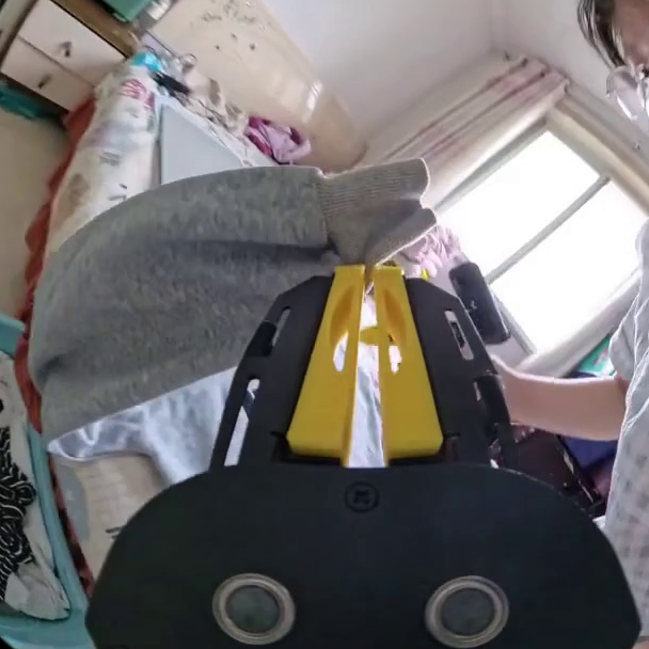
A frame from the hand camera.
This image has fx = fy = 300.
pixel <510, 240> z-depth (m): 2.03
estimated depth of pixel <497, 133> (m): 1.78
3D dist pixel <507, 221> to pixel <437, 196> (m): 0.65
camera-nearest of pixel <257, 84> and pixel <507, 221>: pixel <257, 84>
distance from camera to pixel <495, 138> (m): 1.80
